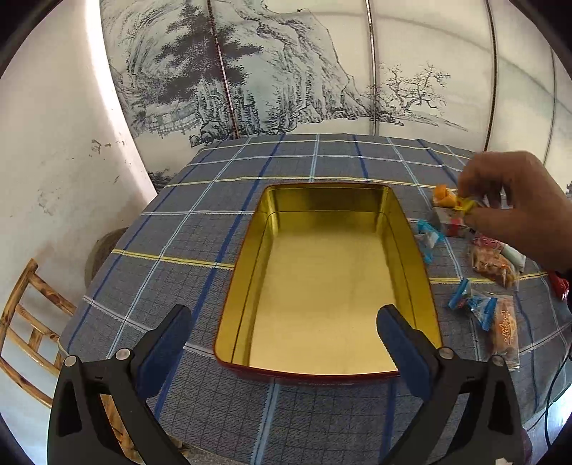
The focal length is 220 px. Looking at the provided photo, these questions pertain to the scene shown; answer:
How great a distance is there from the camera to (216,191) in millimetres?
412

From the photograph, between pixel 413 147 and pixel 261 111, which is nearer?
pixel 413 147

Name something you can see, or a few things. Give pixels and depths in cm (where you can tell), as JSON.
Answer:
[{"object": "orange packet", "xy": [442, 193], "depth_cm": 26.8}, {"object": "wooden chair", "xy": [25, 322]}, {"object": "blue-ended candy", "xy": [429, 238], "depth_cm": 23.0}, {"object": "grey plaid tablecloth", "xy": [179, 229], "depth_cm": 34.0}, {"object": "small yellow-wrapped candy", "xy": [465, 205]}, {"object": "gold-lined rectangular tin", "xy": [243, 272], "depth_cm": 22.1}]

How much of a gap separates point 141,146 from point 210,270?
86.8cm

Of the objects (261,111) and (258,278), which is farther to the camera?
(261,111)

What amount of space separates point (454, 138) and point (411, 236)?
2.391 feet

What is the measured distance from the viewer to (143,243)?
12.90 inches

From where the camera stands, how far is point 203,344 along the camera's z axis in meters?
0.20

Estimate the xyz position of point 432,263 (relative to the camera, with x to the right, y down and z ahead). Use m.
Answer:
(0.186, 0.025, 0.231)

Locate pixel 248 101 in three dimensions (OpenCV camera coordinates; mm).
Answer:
(-122, -486, 636)

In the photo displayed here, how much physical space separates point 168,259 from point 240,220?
12.5 centimetres

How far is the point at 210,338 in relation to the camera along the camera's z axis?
202 mm

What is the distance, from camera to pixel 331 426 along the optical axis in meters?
0.13

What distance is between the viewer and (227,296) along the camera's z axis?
0.18 meters

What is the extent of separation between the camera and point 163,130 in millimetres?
708

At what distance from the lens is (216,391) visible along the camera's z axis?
0.16 metres

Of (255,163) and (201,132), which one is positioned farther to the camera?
(201,132)

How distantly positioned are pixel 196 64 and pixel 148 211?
557 millimetres
